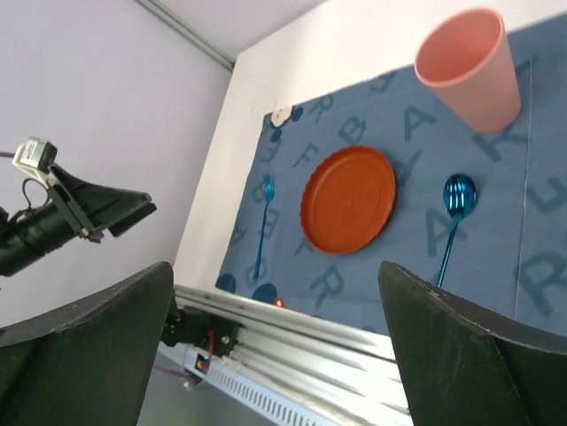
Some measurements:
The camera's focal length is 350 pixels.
### Estimate depth: point (301,79).
Roughly 0.761 metres.

### Measure how far point (184,191) and point (135,119) are from each other.
Roughly 0.230 metres in a straight line.

### How far is point (311,413) from point (225,342)?
I'd say 0.221 metres.

### Is point (225,342) out past 0.4 metres from the camera?
yes

### Is point (184,191) or point (551,49) the nearer one?
Point (551,49).

### distance camera point (135,119)
About 0.913 metres from the camera.

### Tell me: point (217,43) or point (311,413), which is nearer the camera?
Point (311,413) is closest.

